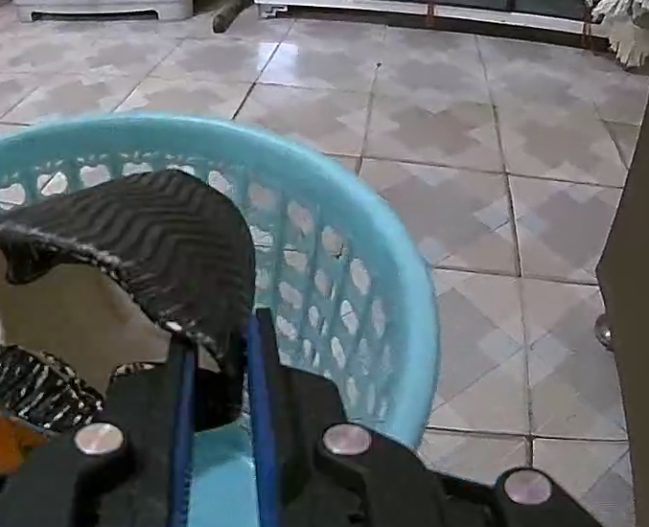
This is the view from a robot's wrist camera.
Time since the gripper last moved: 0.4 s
**Question:** 20 centimetres — is the basket at (x=341, y=233) closer than that to the camera?
**Answer:** no

**Question:** Pick the farther one: point (x=179, y=446) or point (x=419, y=19).
**Answer:** Point (x=419, y=19) is deeper.

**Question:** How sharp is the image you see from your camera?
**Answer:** Somewhat soft and grainy

**Question:** Can you estimate how far the dark strip at (x=111, y=252) is from the basket at (x=341, y=233) (centimeters)?
**Answer:** Best guess: 14.5 centimetres.

**Question:** How much distance separates the camera from the dark strip at (x=111, y=252) (centimeters)?
**Answer:** It's 10.6 centimetres away.

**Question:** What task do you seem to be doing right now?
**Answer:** Placing or picking up an item at a basket

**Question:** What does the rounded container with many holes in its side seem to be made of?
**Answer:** Plastic

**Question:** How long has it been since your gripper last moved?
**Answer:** 0.4 s

